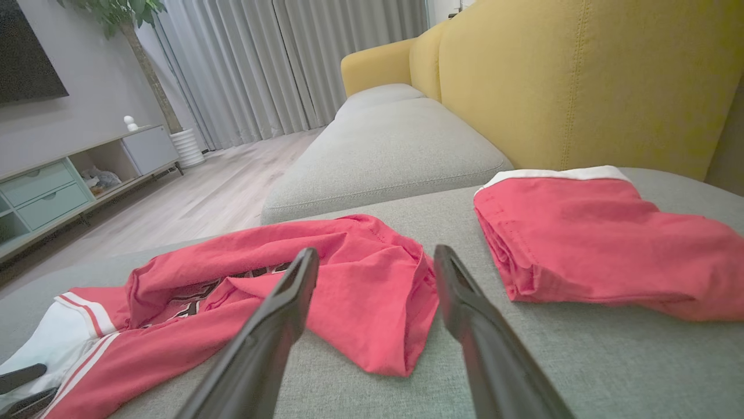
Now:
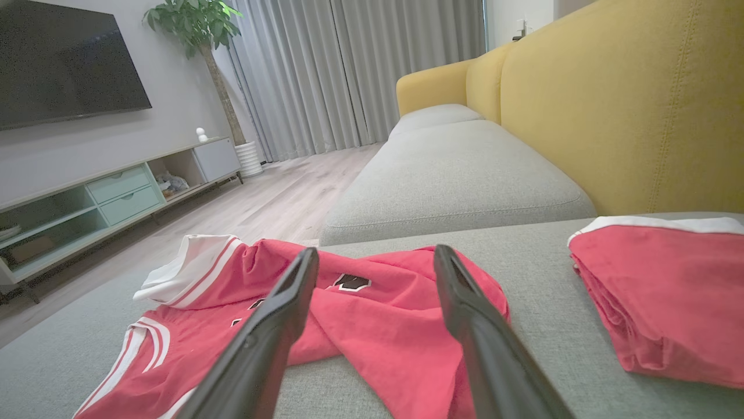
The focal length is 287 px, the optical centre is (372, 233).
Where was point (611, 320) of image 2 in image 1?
[501, 259]
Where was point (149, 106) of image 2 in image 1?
[64, 93]
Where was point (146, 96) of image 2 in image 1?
[60, 83]
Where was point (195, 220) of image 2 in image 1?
[130, 217]
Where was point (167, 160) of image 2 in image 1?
[92, 153]
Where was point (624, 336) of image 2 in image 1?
[509, 270]
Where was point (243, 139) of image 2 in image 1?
[179, 127]
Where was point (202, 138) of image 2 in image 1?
[132, 127]
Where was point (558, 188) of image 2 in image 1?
[484, 157]
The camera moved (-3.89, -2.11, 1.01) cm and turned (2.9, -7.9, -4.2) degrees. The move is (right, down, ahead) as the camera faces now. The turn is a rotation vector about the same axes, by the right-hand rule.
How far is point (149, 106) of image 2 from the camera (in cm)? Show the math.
In image 1: (64, 93)
Lens distortion: too large to triangulate
Estimated depth ≈ 227.7 cm
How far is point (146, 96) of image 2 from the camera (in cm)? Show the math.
In image 1: (60, 83)
Lens distortion: too large to triangulate
Estimated depth ≈ 225.4 cm
